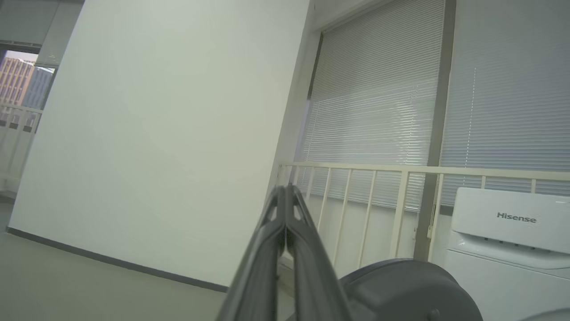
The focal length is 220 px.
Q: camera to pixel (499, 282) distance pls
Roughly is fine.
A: 34 centimetres
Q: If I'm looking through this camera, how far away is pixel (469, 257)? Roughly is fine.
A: 38 centimetres
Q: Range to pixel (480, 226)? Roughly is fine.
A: 38 centimetres
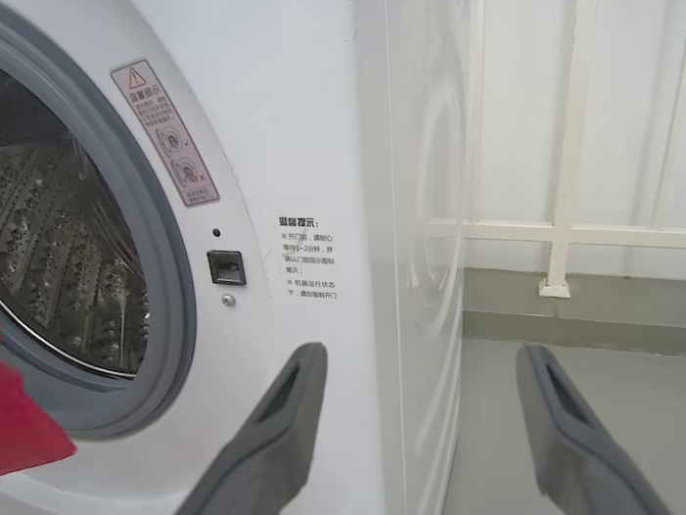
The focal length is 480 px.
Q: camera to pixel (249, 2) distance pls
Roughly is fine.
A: 22 centimetres
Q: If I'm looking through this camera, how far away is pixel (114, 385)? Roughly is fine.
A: 47 centimetres
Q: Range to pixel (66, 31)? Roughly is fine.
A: 28 centimetres
